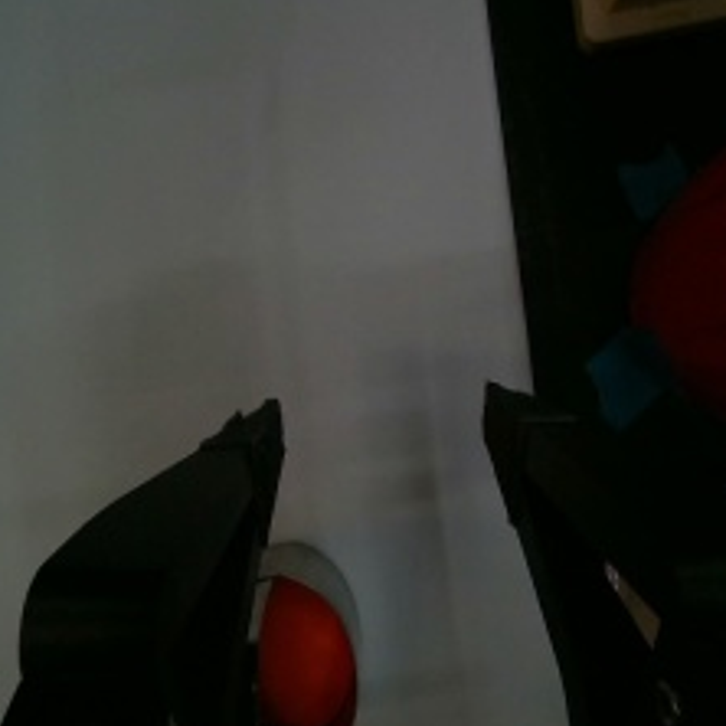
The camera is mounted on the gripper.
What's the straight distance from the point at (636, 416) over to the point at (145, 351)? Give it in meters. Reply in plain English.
distance from the point at (636, 416) to the point at (145, 351) is roughly 0.192 m
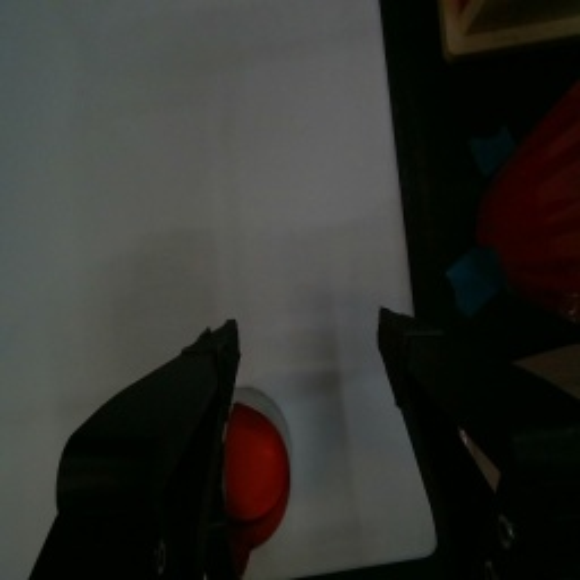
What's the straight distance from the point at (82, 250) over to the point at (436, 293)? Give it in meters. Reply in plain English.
distance from the point at (82, 250) to the point at (436, 293) is roughly 0.205 m
